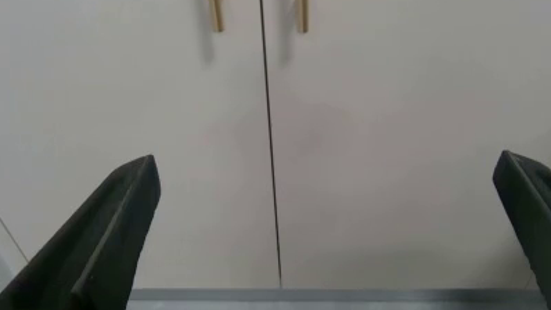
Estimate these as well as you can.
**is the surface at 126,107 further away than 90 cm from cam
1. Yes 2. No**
2

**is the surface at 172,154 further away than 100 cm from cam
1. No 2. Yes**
1

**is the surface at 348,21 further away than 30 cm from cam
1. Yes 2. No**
1

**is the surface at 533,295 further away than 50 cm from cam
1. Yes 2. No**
1

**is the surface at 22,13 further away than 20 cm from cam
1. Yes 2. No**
1

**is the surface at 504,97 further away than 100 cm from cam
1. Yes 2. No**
2

